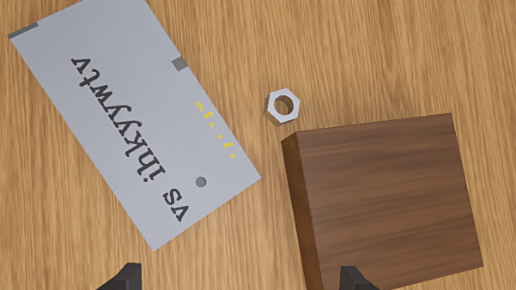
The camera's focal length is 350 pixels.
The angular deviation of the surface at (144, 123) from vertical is 90°.
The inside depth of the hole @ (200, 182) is 0.3 inches.
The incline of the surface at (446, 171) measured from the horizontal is 0°.
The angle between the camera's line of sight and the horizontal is 71°.
